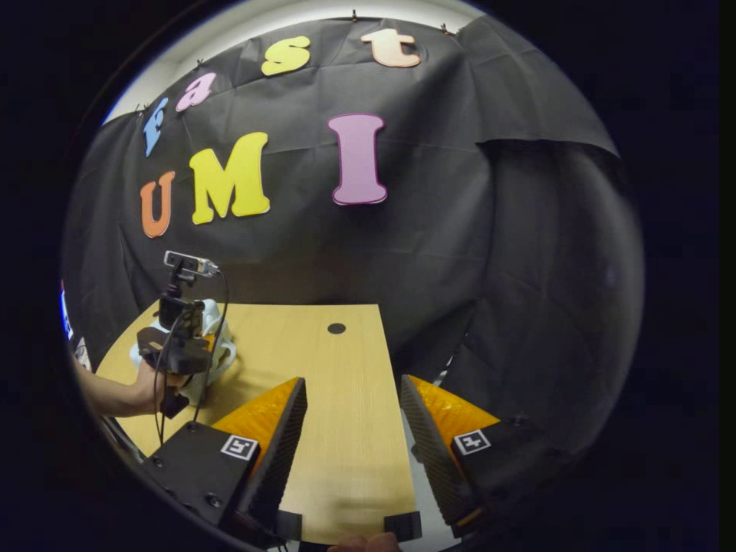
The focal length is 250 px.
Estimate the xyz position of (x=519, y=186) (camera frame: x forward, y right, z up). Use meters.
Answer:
(0.606, 0.448, 0.308)

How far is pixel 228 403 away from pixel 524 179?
1.037 m

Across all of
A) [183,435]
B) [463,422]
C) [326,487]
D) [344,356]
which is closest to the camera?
[183,435]

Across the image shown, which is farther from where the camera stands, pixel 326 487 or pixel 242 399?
pixel 242 399

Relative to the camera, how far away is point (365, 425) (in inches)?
17.64

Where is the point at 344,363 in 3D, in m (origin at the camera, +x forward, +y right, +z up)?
(0.635, -0.060, -0.262)

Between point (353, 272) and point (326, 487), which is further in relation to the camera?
point (353, 272)

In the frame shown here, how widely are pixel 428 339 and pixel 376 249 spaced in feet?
1.536

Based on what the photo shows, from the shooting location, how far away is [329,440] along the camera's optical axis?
0.405m

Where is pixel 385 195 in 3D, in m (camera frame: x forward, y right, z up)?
(0.739, 0.056, 0.280)

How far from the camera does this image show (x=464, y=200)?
2.446ft

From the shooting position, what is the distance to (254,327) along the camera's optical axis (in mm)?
768

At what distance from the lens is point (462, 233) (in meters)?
0.788

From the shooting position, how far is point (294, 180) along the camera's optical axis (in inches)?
28.17

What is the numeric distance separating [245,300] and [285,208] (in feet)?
1.433

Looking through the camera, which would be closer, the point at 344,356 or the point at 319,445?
the point at 319,445

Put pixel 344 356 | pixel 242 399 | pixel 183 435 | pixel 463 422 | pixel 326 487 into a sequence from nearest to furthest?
pixel 183 435
pixel 463 422
pixel 326 487
pixel 242 399
pixel 344 356

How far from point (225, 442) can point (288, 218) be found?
2.561ft

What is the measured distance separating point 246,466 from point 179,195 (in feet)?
3.370

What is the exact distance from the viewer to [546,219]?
53.7 cm

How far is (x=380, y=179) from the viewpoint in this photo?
71.9 centimetres

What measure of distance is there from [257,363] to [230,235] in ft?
1.668

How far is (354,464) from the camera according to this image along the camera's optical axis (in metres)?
0.349
